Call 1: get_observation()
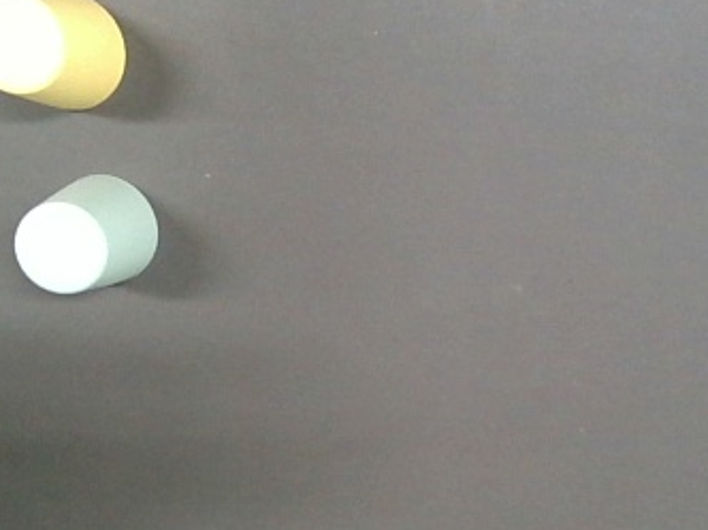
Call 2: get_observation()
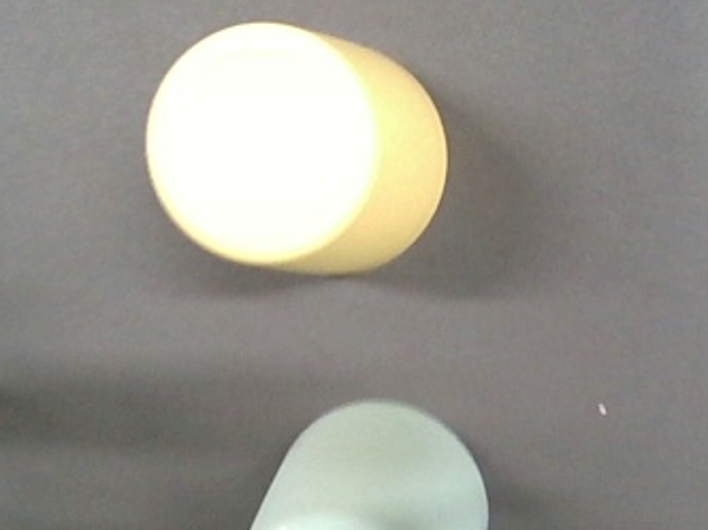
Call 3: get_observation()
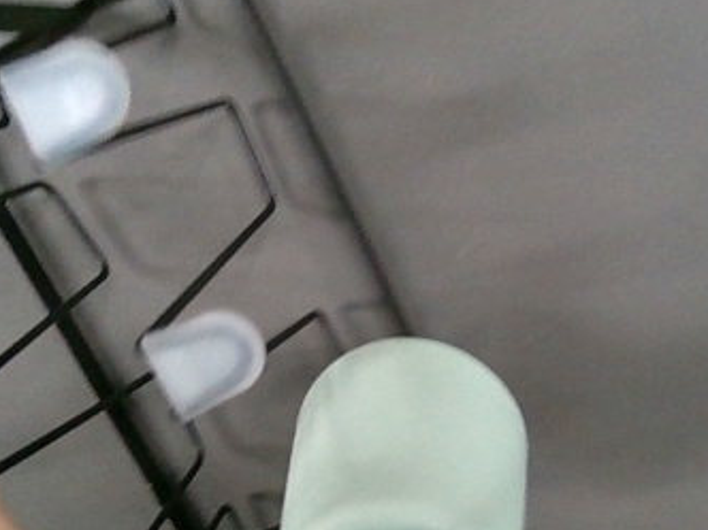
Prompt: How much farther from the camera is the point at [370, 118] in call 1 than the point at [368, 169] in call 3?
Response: 250 millimetres.

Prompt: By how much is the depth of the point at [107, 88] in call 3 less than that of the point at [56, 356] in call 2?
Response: 127 millimetres.

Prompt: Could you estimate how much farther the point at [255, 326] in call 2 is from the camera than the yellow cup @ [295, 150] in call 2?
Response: 93 millimetres.

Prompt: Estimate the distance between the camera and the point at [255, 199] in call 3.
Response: 332 millimetres.

